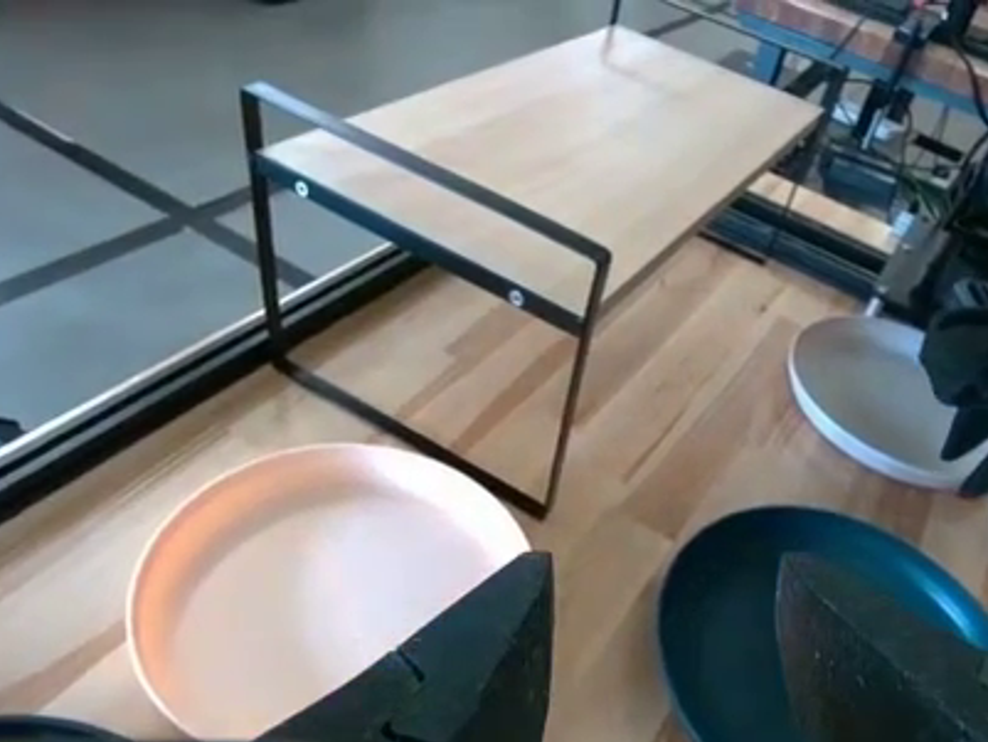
### How far must the end effector travel sideways and vertically to aim directly at the black plate @ (x=715, y=595)? Reply in plain English.
The horizontal and vertical correction to target the black plate @ (x=715, y=595) is 50mm to the right and 168mm down.

### How far would my fingertips travel in a straight line to get to the pale plate @ (x=338, y=541)? Reply in plain English.
The distance separating the pale plate @ (x=338, y=541) from the fingertips is 350mm.

### Guess how far the black plate @ (x=715, y=595) is from the lens. Reply in plain English.
The camera's distance to the black plate @ (x=715, y=595) comes out to 436mm.

